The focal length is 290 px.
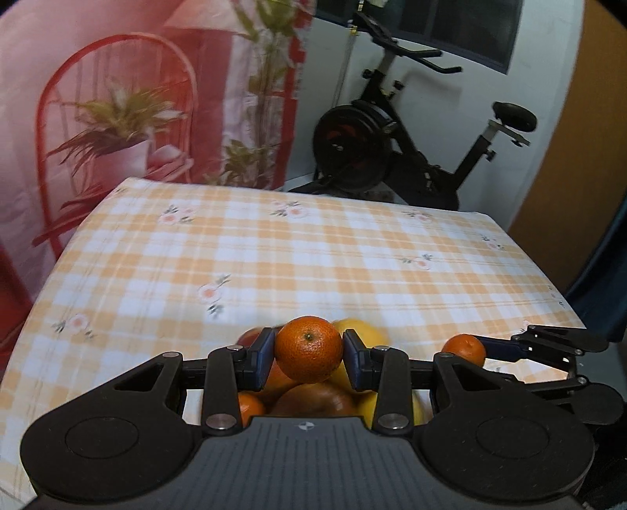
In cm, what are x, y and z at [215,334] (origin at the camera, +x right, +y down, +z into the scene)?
(-9.6, 7.2, 29.0)

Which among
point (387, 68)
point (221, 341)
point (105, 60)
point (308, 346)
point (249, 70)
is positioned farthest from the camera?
point (387, 68)

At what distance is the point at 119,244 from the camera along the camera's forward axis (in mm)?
363

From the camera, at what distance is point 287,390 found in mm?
207

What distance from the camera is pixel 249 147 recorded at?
0.885 m

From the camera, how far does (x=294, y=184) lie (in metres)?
1.662

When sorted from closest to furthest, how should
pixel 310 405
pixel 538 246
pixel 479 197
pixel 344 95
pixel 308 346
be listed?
1. pixel 308 346
2. pixel 310 405
3. pixel 538 246
4. pixel 479 197
5. pixel 344 95

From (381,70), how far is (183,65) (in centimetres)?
99.0

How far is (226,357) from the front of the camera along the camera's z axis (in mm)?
95

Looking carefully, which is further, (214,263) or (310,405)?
(214,263)

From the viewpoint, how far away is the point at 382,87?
1.204 metres

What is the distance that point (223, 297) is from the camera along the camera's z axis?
329mm

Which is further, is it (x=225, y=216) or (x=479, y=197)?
(x=479, y=197)

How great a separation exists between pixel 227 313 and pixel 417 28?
182.3cm

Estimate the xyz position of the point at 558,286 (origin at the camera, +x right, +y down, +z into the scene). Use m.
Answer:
(0.885, 0.074, 0.744)

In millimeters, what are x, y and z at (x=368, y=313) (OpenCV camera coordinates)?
(75, 58, 348)

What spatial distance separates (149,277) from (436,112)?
1527 mm

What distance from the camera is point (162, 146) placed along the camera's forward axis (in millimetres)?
591

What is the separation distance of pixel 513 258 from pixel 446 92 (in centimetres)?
113.1

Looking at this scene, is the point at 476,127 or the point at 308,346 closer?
the point at 308,346

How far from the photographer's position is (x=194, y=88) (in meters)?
0.575

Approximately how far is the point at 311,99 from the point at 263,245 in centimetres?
135.2

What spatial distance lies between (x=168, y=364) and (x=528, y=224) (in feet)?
3.422
